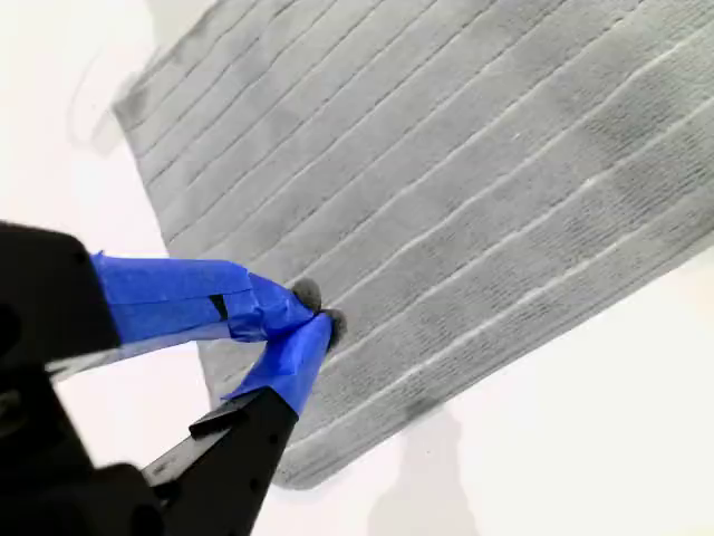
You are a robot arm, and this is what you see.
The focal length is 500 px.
For this image, is the camera closer to pixel 302,248 or not, when compared with pixel 193,147?

Yes

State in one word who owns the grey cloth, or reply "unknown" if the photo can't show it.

Unknown

Give me the range from the camera to the towel located at 446,168.

The towel located at 446,168 sits about 21.4 cm away.

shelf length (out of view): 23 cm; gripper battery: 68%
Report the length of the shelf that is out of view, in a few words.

23 cm

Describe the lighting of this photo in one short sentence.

The lighting is very bright, leaving the white surface washed out.

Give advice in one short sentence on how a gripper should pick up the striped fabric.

Pinch a corner or edge firmly between the fingertips and lift it slowly.

